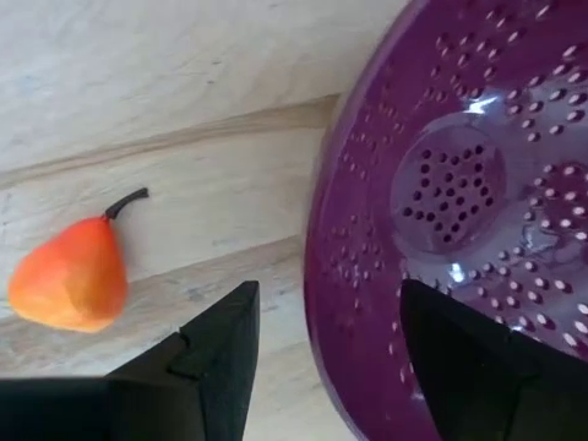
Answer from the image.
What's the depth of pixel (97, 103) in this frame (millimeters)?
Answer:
120
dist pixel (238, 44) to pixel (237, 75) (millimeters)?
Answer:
9
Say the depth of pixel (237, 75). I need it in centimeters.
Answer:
12.7
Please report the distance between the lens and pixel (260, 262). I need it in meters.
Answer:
0.147
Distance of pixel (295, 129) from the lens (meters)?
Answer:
0.137
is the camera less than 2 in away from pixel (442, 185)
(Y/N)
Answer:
N.
